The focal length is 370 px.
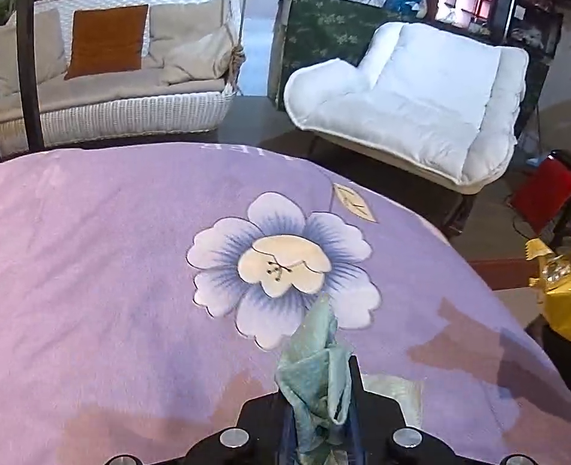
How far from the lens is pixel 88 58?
136.5cm

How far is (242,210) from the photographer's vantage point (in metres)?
0.308

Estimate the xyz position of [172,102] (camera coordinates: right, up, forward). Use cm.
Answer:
(-38.3, 44.0, 114.4)

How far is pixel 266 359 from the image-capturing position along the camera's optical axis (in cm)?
21.0

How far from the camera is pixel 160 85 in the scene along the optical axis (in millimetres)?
1186

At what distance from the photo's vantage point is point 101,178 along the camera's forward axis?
1.064 feet

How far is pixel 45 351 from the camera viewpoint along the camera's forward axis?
18.9 cm

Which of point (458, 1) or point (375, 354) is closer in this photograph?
point (375, 354)

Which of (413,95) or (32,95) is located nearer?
(32,95)

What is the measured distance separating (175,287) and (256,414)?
0.175 meters

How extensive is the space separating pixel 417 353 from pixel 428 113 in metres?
1.321

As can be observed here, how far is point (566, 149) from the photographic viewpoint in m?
1.949

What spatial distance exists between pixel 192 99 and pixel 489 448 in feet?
4.023

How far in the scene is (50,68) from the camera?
51.98 inches

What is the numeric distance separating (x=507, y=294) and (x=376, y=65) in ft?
3.920

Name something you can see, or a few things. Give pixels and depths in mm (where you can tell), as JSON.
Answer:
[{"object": "crumpled pale green tissue", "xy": [316, 375], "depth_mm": 94}, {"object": "purple flowered bedspread", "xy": [68, 303], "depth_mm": 222}, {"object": "white wicker swing seat", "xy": [118, 81], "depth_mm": 1246}, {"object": "white padded armchair", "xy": [415, 105]}]

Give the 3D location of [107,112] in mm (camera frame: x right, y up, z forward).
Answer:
(-608, 418, 1105)

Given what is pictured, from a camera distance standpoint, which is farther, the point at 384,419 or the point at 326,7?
the point at 326,7
